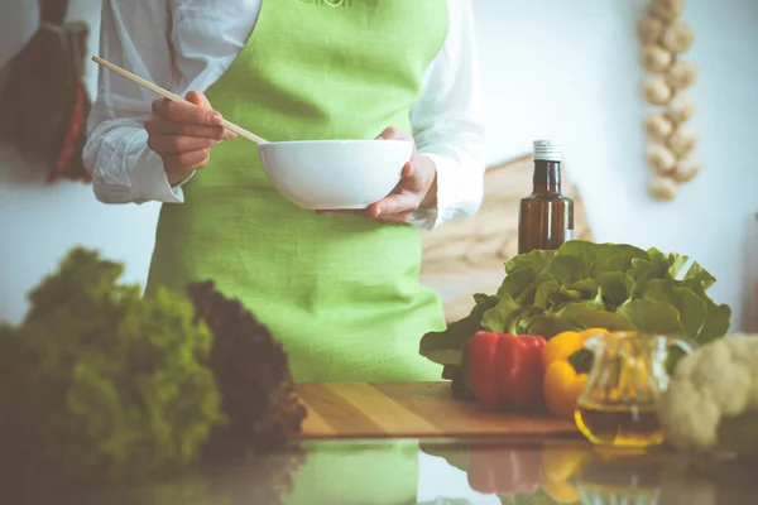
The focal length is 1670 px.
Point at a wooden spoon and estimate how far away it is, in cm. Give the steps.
Pixel: (174, 97)
Endpoints: (92, 57), (267, 143)
Size in the image = √((267 - 92)² + (143 - 57)²) = 195 px
Actual size ≈ 20.3 cm
Distance = focal length · actual size / size in the image = 1670 · 20.3 / 195 = 173.9 cm
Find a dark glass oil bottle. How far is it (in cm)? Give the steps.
Pixel: (545, 205)
Endpoints: (542, 249), (548, 140)
Size in the image = √((548 - 542)² + (249 - 140)²) = 109 px
Actual size ≈ 12.4 cm
Distance = focal length · actual size / size in the image = 1670 · 12.4 / 109 = 190.0 cm
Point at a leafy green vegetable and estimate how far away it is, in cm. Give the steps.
Pixel: (590, 298)
Endpoints: (423, 336), (714, 280)
Size in the image = √((714 - 423)² + (336 - 280)²) = 296 px
Actual size ≈ 31.2 cm
Distance = focal length · actual size / size in the image = 1670 · 31.2 / 296 = 176.0 cm
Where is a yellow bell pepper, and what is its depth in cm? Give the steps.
Pixel: (564, 371)
Endpoints: (556, 415), (571, 331)
Size in the image = √((571 - 556)² + (415 - 331)²) = 85 px
Actual size ≈ 8.4 cm
Distance = focal length · actual size / size in the image = 1670 · 8.4 / 85 = 165.0 cm
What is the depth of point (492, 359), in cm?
168.5
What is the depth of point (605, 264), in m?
1.785
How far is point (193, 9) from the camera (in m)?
2.055
